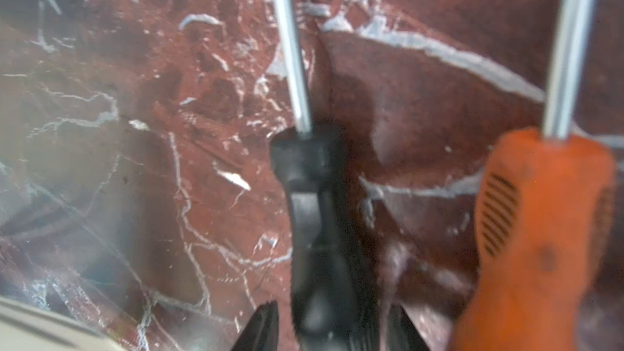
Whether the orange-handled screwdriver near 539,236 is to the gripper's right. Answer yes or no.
yes

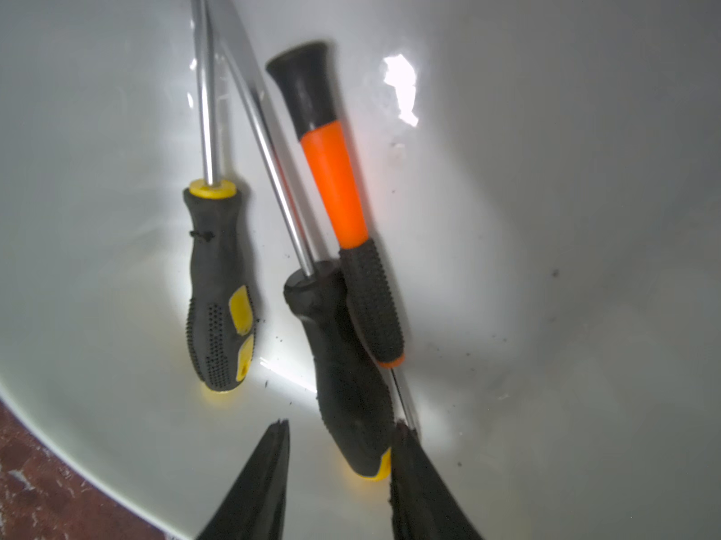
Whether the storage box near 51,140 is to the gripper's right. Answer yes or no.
no

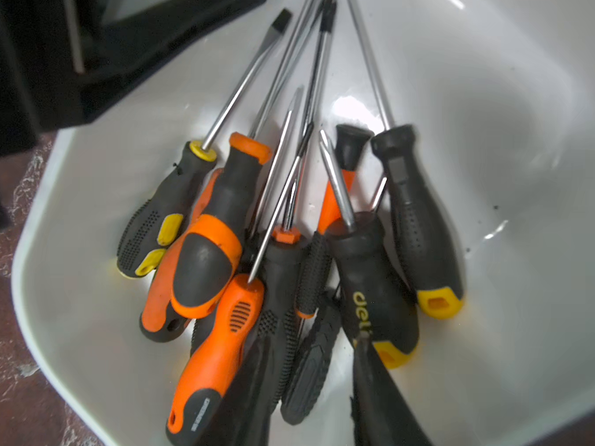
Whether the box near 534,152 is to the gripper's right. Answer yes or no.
yes

